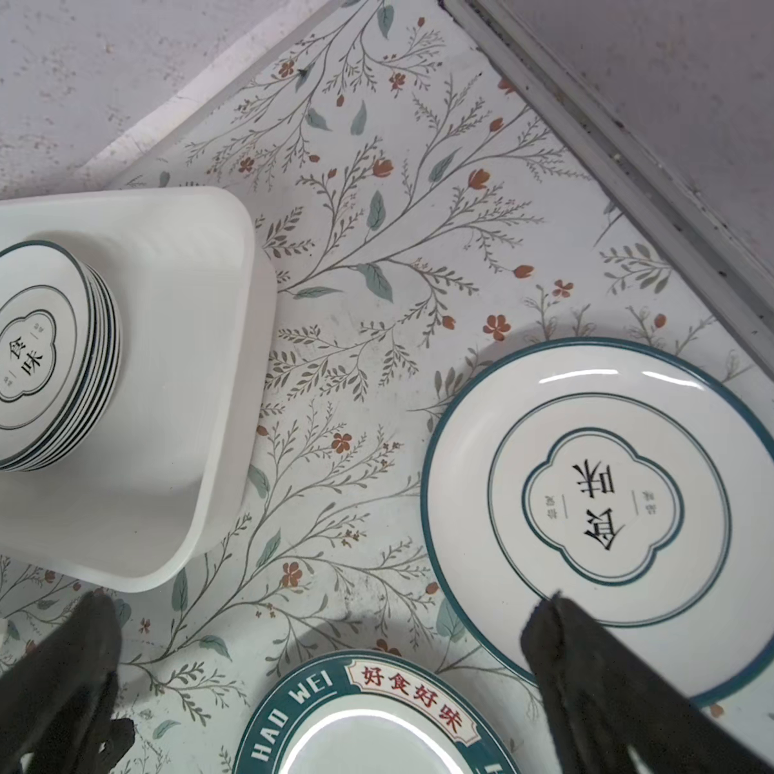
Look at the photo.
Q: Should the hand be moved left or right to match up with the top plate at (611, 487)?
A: It's right for the top plate at (611, 487).
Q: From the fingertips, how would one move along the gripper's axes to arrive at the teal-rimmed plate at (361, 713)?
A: You'd move 1.6 cm right, 20.1 cm down and 8.9 cm forward.
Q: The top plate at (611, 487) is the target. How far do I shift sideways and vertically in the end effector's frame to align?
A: Aligning the claw with the top plate at (611, 487) in the gripper's own frame takes 15.7 cm right and 7.4 cm down.
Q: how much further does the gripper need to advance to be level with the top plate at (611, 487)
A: About 13.4 cm.
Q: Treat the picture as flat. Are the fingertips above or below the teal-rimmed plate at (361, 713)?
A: In the picture, the fingertips are above the teal-rimmed plate at (361, 713).
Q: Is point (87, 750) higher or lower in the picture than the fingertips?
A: In the picture, point (87, 750) appears lower than the fingertips.
